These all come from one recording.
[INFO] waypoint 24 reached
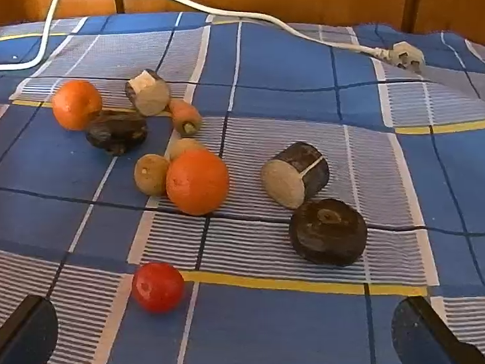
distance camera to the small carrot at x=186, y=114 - 303 millimeters
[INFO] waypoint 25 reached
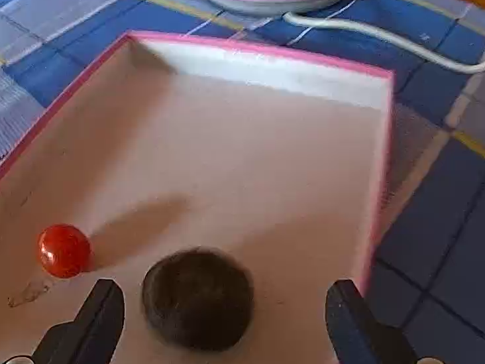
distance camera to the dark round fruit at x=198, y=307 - 147 millimeters
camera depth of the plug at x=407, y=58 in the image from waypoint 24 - 374 millimeters
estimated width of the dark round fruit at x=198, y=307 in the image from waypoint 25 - 45 millimeters
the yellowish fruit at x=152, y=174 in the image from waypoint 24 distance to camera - 251 millimeters
